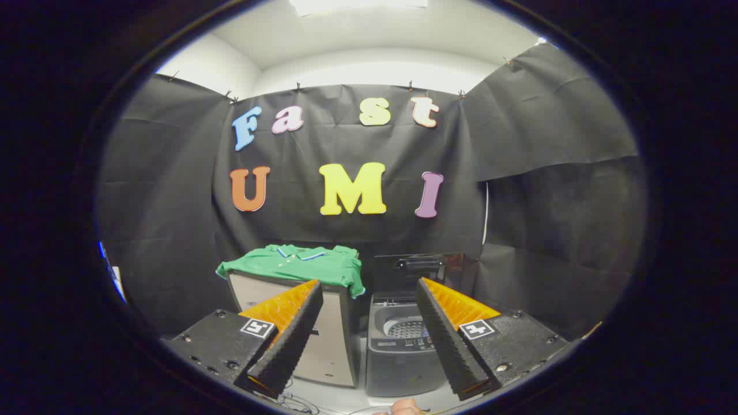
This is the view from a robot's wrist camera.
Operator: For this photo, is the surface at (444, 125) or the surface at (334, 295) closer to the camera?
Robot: surface at (334, 295)
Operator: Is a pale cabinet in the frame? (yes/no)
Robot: yes
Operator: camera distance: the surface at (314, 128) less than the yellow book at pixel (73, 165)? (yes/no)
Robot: can't see any yellow book
